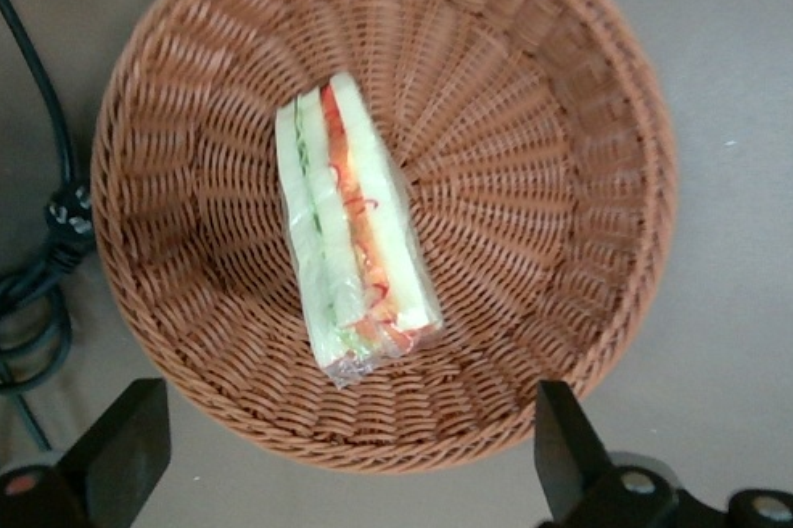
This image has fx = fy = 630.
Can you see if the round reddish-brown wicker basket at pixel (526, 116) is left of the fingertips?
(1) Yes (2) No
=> 2
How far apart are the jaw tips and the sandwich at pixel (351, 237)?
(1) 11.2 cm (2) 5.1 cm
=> 1
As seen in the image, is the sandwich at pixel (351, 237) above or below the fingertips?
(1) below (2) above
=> 2
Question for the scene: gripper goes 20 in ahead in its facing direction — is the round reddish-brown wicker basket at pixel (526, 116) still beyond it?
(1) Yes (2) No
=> 2
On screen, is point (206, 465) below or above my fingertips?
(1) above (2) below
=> 2
